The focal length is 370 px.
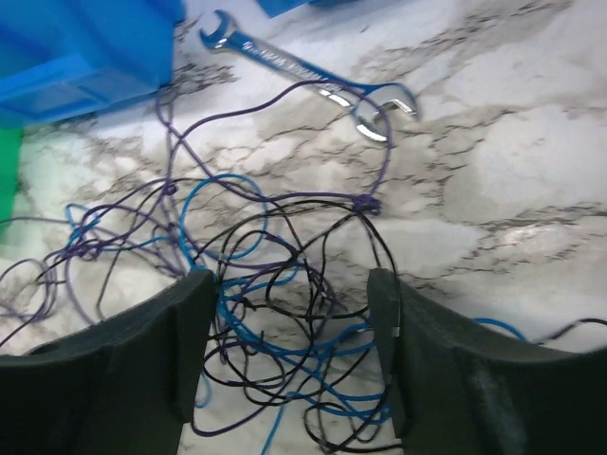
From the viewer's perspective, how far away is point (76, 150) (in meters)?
0.28

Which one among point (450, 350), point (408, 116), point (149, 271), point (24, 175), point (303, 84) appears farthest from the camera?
point (24, 175)

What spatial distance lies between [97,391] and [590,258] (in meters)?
0.17

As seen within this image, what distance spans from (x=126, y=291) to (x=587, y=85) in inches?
10.60

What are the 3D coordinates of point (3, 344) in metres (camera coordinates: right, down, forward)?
(-0.241, 0.091, 0.292)

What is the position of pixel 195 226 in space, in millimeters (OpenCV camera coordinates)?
(-66, -2, 224)

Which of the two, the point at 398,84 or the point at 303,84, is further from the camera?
the point at 303,84

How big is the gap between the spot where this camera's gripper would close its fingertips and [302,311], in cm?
4.8

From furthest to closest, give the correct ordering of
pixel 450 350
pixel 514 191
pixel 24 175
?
pixel 24 175 → pixel 514 191 → pixel 450 350

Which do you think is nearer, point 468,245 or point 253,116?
point 468,245

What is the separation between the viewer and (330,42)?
0.20m

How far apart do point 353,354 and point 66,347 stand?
0.430 ft

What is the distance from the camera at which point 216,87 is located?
0.749ft

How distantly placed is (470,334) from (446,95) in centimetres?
12.8

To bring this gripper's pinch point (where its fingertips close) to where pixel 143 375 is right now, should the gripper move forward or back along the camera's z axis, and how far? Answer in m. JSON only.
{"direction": "back", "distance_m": 0.066}

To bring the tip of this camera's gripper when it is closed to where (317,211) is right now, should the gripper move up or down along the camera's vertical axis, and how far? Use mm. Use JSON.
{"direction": "up", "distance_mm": 29}

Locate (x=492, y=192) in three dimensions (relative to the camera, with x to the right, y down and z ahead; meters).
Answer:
(0.081, -0.016, 0.160)

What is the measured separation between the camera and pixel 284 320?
0.19m

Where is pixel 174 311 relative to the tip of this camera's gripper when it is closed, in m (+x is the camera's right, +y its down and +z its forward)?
(-0.030, 0.003, -0.047)

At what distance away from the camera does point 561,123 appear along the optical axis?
0.498 feet

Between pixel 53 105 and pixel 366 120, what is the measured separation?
19.9cm

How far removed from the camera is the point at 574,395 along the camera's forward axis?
0.133 feet

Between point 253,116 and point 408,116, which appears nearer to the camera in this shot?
point 408,116

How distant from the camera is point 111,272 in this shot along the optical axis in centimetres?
25.0

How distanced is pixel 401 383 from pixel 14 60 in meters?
0.34

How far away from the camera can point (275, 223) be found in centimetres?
20.2

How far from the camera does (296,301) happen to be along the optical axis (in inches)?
7.59
